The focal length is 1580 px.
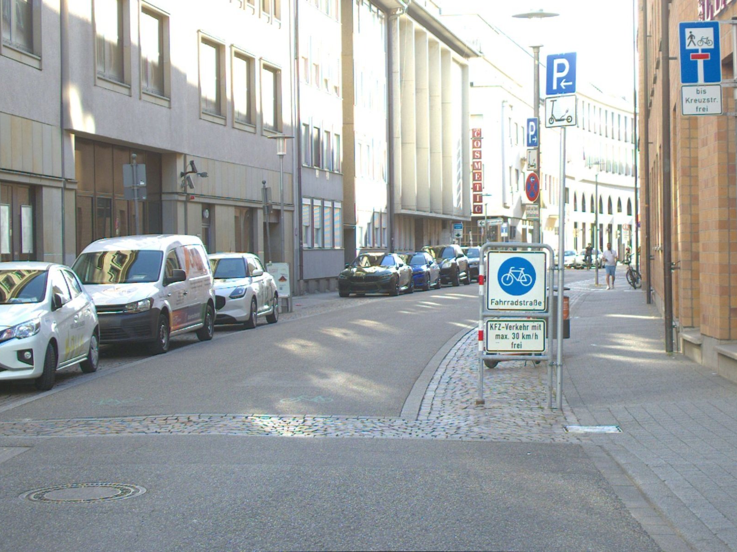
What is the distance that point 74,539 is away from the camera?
8.25m

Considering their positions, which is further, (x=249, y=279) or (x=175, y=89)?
(x=175, y=89)

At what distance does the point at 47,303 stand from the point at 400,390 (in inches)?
173

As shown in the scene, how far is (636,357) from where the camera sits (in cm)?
2138

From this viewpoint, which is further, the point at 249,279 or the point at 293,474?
the point at 249,279

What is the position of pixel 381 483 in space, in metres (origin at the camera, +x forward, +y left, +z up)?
(10.29, -0.08, -1.34)

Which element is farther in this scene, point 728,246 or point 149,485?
point 728,246

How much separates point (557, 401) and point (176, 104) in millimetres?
22538

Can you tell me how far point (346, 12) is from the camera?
184ft

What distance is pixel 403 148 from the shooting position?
66.3 meters

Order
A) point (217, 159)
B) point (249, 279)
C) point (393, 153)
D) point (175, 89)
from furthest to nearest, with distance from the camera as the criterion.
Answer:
point (393, 153)
point (217, 159)
point (175, 89)
point (249, 279)

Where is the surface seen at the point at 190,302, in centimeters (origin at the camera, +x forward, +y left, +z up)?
(2452, 276, -42)

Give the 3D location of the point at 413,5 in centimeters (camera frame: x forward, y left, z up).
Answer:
(6656, -192, 1136)

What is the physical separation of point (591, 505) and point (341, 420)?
4.98 meters

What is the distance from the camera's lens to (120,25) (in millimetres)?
33483

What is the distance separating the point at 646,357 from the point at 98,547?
1416 cm

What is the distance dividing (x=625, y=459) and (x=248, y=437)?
303cm

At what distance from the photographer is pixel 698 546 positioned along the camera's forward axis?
834 centimetres

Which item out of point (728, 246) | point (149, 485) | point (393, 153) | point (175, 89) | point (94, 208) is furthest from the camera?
point (393, 153)

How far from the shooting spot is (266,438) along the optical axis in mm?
12751

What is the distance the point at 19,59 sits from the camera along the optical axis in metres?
27.4

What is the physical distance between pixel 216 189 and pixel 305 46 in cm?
1073

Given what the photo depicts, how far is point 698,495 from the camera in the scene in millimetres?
9824
